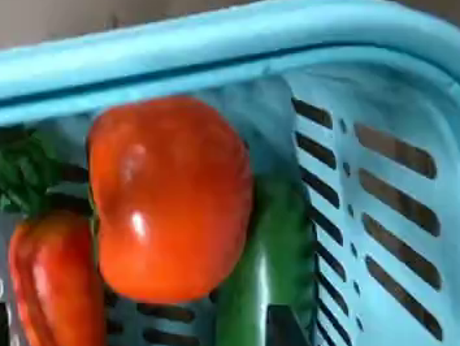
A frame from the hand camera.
Prompt: Where is the tomato left-right relative to the gripper fingers, and how far? I need it in inches. Answer in a sentence.
Response: Taken left-right from the claw, the tomato is located 0.4 inches to the right.

Prompt: how far ahead along the gripper direction is the red pepper
I need it in inches. Answer in a sentence.
Response: For the fingertips to be even with the red pepper, the arm must advance 2.8 inches.

Prompt: What forward distance along the gripper's axis separates the fingertips from the tomato? I need it in inches. Answer in a sentence.
Response: Ignoring sideways offset, the tomato is ahead of the fingertips along the gripper's pointing direction by 1.4 inches.

Prompt: Relative to my gripper, is the red pepper on the left or the right? Answer in a sentence.
Response: Relative to the end effector, the red pepper falls on the left.

Prompt: How far are the gripper fingertips from the basket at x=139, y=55? I need it in inches. Tell me briefly.
Response: The basket sits 3.6 inches from the gripper's fingertips.

